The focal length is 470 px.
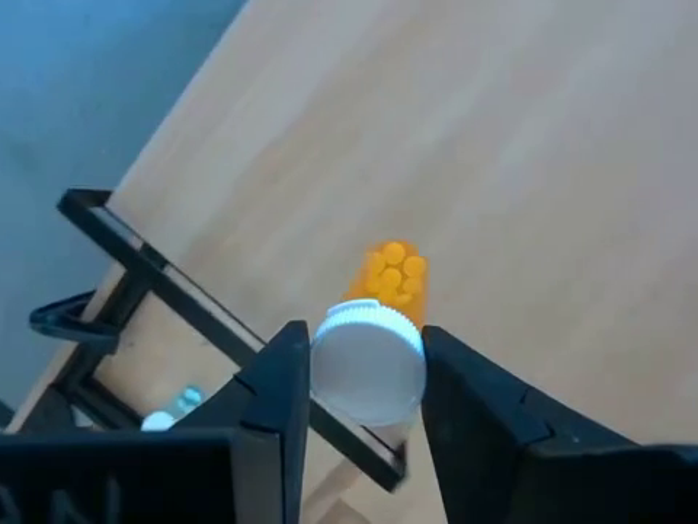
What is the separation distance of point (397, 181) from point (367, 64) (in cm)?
5.5

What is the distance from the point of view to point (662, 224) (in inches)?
13.96

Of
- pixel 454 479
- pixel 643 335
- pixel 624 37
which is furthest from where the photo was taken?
pixel 643 335

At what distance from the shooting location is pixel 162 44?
3.501ft

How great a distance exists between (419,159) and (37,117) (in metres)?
1.26

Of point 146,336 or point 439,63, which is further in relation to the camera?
point 146,336

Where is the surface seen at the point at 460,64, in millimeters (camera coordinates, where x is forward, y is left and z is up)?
(213, -49, 88)

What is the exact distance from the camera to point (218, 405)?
0.218ft

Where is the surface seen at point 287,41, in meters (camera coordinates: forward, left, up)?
(0.217, 0.029, 0.102)

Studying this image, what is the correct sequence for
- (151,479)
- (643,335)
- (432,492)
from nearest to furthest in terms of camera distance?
(151,479) → (643,335) → (432,492)

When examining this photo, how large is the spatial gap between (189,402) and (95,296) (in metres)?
0.12

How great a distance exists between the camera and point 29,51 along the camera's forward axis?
1118 millimetres

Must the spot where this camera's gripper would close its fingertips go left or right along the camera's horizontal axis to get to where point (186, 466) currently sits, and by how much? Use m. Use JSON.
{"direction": "left", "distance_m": 0.018}

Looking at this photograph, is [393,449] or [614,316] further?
[614,316]

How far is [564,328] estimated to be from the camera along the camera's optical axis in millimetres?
372

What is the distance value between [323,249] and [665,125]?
6.33 inches

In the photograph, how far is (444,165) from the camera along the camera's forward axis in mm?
220

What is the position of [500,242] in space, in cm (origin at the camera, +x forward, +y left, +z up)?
(22.3, -7.1, 0.9)

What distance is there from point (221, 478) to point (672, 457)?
34 millimetres

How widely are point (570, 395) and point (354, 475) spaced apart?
19.2 cm

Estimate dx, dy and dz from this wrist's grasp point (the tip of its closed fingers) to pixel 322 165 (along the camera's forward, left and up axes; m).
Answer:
(0.115, 0.019, 0.066)

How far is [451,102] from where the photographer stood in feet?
0.71

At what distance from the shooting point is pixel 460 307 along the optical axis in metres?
0.23

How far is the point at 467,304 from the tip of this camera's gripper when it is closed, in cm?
12.9

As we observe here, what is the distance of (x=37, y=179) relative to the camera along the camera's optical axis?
1.16m

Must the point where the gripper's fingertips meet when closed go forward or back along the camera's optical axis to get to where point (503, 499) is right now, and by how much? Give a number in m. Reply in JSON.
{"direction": "back", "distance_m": 0.047}
